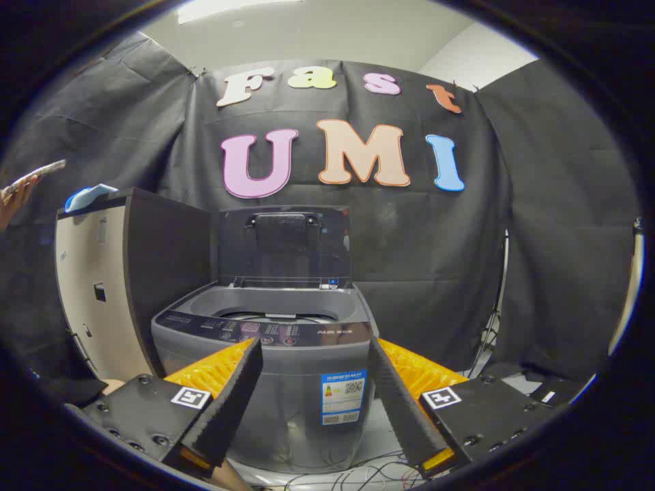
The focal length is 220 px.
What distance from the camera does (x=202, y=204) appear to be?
0.75 meters

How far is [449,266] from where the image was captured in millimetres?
753

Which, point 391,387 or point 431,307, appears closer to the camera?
point 391,387

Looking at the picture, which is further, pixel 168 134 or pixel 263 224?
pixel 168 134

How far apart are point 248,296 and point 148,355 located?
273mm

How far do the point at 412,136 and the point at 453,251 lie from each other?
54.0 centimetres

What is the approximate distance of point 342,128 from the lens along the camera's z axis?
0.70 metres

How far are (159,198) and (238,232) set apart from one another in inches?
10.03

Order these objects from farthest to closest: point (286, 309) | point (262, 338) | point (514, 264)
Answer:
point (514, 264), point (286, 309), point (262, 338)

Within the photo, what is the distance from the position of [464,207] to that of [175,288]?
38.16 inches

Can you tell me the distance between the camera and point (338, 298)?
1.582ft

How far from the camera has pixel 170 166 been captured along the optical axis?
2.300 feet

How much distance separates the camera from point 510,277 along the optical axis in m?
0.78

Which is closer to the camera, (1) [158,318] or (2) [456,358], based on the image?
(1) [158,318]

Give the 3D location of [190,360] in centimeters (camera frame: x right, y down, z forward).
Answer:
(-18.1, 17.2, 21.5)

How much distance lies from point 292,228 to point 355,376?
405mm

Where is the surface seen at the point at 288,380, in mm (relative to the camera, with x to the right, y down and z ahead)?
(-45, 179, 213)

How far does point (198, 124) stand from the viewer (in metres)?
0.71

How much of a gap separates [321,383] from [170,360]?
0.22 meters

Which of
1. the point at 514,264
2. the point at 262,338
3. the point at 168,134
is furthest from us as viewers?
the point at 514,264

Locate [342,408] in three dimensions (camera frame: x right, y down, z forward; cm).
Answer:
(2.2, 25.3, 22.4)

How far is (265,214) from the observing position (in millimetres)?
532

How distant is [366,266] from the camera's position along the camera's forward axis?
2.435ft
